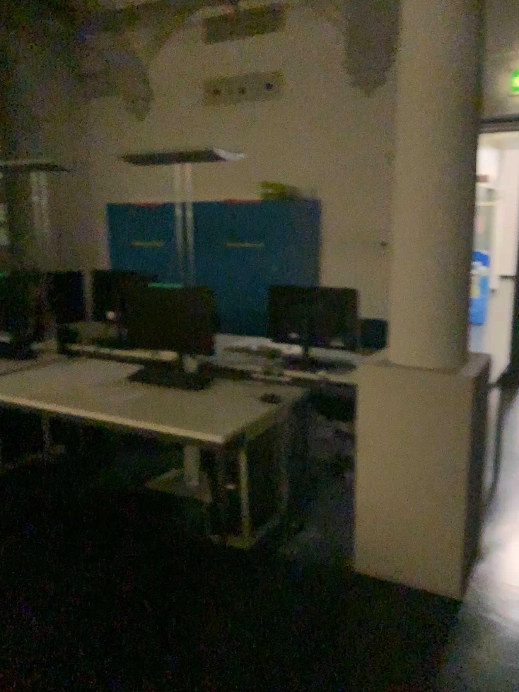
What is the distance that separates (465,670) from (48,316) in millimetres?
3369

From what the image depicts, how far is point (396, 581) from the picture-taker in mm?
2737

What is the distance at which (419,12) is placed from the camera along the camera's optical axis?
240 centimetres

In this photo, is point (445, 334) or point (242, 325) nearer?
point (445, 334)

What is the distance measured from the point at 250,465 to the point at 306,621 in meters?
0.76

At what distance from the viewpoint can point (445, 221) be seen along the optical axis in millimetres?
2467

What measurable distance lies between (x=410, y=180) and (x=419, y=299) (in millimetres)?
481

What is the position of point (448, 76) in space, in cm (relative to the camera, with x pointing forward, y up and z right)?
(236, 102, 71)

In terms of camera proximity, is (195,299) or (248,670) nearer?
(248,670)

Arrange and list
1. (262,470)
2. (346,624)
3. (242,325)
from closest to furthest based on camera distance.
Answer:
(346,624) < (262,470) < (242,325)

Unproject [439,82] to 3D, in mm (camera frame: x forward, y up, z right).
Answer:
(2384, 1010, 689)

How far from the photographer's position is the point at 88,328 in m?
4.16

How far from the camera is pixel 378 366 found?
2640 mm

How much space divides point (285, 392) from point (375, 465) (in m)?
0.63

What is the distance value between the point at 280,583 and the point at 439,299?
4.56ft

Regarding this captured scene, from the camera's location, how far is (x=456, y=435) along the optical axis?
98.6 inches

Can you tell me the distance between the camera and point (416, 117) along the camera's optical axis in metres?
2.46

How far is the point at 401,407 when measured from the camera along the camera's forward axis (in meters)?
2.59

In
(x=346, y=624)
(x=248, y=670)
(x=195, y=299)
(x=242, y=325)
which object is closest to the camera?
(x=248, y=670)

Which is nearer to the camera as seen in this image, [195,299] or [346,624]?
[346,624]

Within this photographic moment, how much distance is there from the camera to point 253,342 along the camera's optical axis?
13.3 feet

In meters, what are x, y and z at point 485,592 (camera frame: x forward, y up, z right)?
(2.65, -1.04, 0.95)

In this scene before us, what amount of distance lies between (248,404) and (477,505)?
137cm
